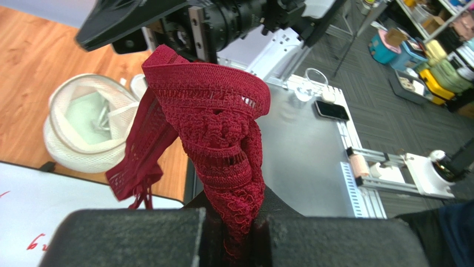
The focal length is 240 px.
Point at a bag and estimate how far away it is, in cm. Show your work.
Pixel: (93, 104)
Opposite edges: (74, 169), (101, 75)
Apparent size = √((101 − 74)² + (169 − 75)²) = 98 px
Actual size ≈ 18.8 cm
Distance from the camera = focal length × actual size / apparent size = 240 × 18.8 / 98 = 46.0 cm
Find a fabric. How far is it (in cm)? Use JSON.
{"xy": [206, 99], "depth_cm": 6.6}
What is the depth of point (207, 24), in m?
0.203
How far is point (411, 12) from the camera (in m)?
3.573
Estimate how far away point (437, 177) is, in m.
0.804
